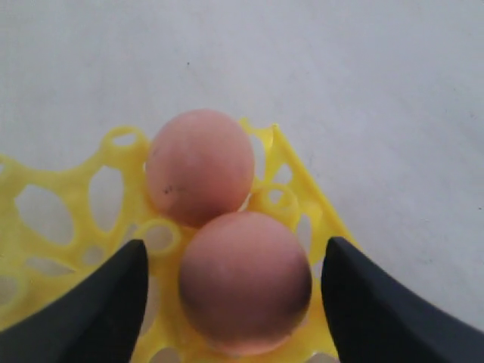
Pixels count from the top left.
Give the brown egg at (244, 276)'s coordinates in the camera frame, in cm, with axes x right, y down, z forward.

(0.1, 3.1, 10.4)

